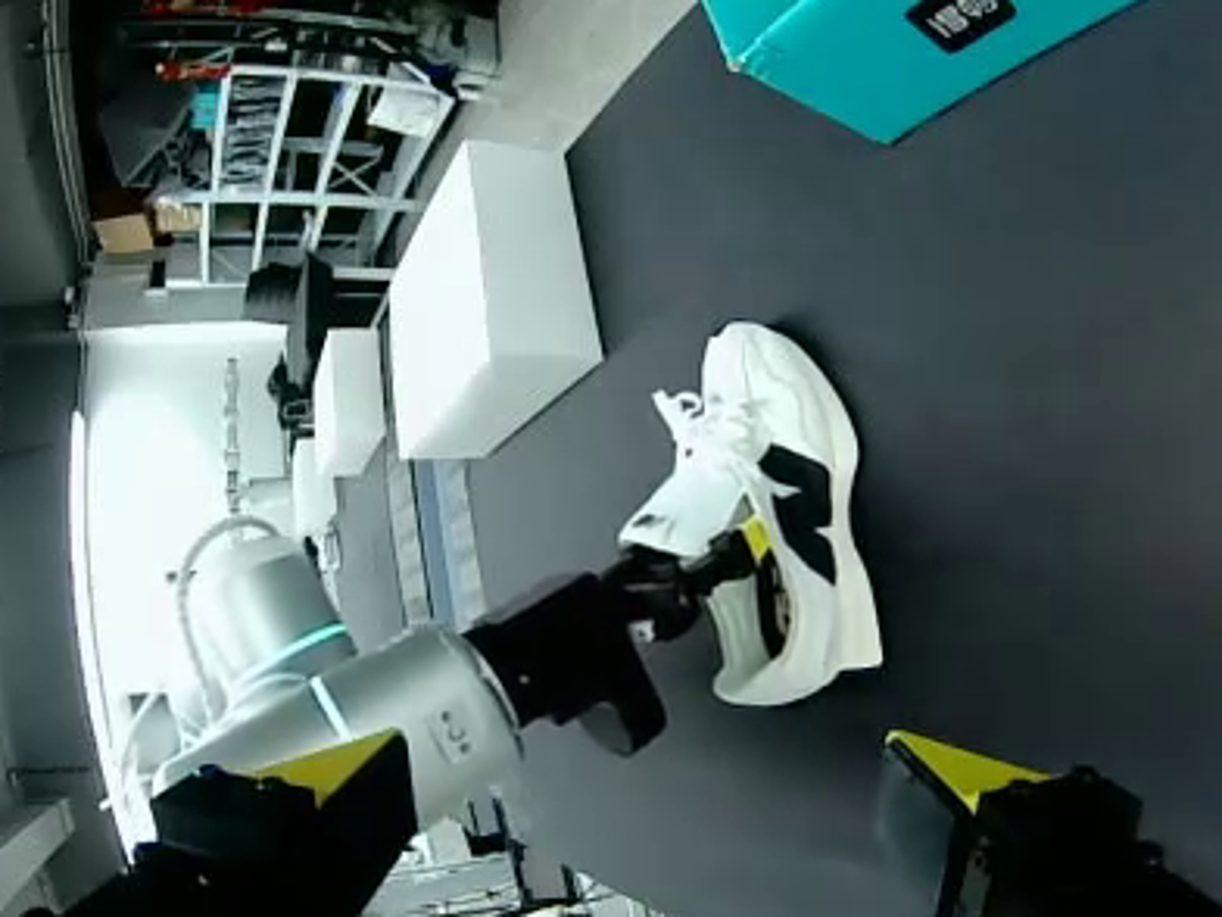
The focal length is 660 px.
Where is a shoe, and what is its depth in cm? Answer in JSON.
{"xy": [765, 431], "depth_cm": 45.8}
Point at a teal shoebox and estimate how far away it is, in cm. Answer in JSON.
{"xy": [918, 51], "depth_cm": 30.3}
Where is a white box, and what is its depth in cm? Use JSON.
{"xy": [494, 332], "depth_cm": 64.7}
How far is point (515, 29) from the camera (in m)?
2.585
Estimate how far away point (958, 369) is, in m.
0.390
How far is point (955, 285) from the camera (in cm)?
38.4
